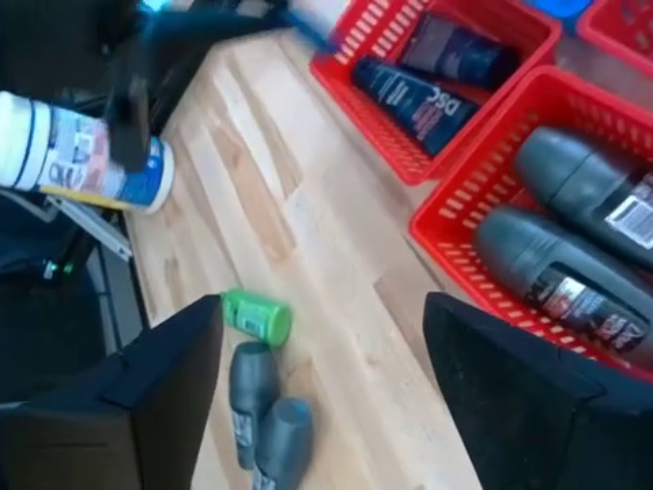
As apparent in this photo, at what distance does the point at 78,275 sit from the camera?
31.42 inches

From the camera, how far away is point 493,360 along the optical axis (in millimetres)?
80

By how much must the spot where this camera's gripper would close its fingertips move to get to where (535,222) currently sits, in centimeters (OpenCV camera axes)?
(10.7, -3.0, 13.0)

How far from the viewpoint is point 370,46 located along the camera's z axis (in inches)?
13.95

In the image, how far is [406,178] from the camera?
0.892ft

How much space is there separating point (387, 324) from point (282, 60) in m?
0.300

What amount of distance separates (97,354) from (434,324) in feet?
8.207

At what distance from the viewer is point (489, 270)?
0.258 meters

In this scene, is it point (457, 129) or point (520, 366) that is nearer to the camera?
point (520, 366)

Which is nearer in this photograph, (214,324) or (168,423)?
(168,423)

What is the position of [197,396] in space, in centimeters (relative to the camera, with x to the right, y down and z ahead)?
(-2.5, 2.9, 8.4)

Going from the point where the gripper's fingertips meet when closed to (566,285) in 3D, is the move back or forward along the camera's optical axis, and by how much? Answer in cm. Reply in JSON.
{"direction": "forward", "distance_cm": 11.7}

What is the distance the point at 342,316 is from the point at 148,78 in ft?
0.762

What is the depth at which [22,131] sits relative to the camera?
44.4 cm

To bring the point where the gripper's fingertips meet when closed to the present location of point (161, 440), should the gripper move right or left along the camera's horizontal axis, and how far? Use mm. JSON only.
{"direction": "left", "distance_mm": 27}

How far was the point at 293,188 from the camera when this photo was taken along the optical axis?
1.407 feet

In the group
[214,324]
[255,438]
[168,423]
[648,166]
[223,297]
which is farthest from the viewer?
[223,297]

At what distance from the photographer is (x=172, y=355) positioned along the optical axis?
0.071 m

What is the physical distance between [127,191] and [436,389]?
1.463 feet

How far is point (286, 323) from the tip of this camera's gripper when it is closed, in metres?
0.299

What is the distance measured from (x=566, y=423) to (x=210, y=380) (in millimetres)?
65

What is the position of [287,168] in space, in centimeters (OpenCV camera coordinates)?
(-3.9, -7.6, 43.7)

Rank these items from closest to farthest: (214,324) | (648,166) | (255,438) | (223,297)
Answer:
(214,324) < (648,166) < (255,438) < (223,297)

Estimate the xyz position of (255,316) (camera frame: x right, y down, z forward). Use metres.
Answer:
(-0.066, 0.065, 0.400)

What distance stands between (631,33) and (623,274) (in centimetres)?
12.4

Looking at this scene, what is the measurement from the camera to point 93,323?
2281 millimetres

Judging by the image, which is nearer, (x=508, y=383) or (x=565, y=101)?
(x=508, y=383)
